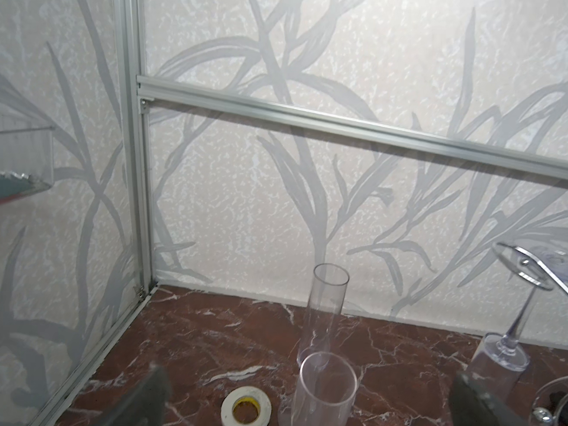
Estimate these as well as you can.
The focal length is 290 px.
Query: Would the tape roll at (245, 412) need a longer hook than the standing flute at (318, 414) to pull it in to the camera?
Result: yes
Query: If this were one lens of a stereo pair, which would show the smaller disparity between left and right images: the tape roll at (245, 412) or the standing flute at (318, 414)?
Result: the tape roll
